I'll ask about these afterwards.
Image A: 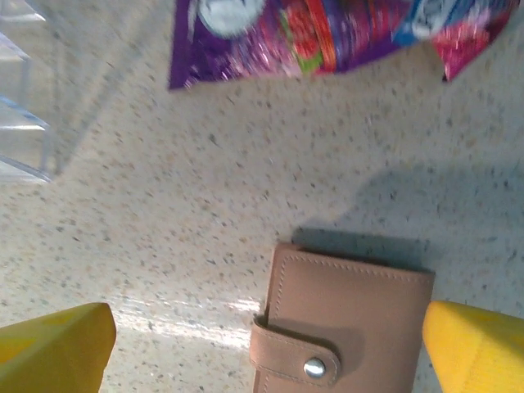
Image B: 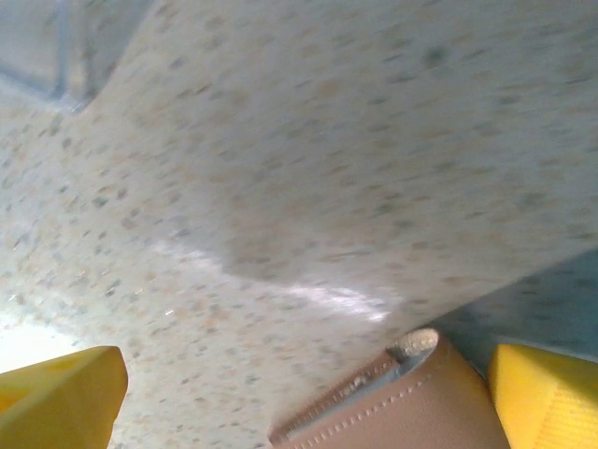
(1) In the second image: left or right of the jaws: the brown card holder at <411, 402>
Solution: right
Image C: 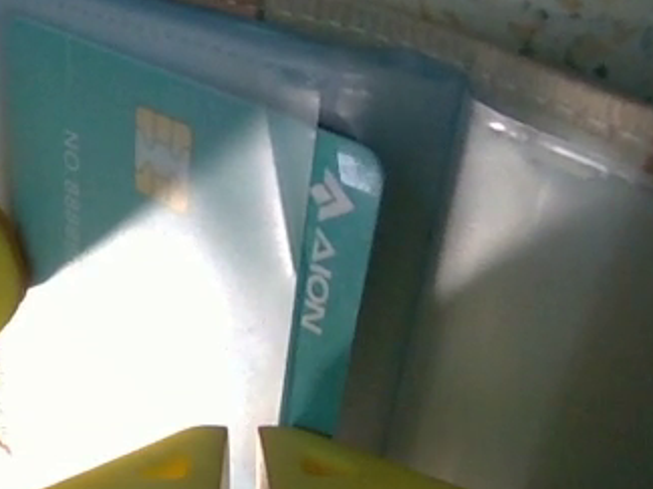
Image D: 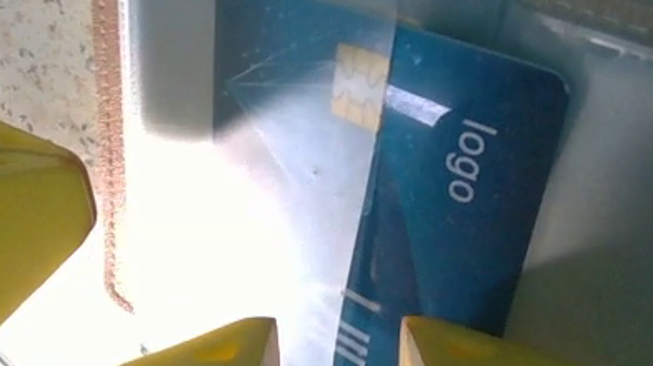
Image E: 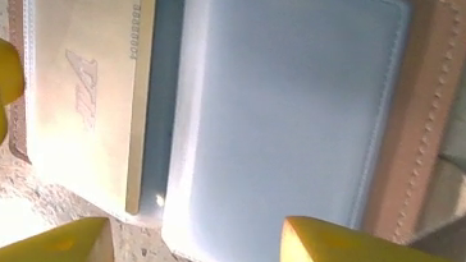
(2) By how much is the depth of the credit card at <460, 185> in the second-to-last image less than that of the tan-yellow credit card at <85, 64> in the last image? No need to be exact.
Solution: 3 inches
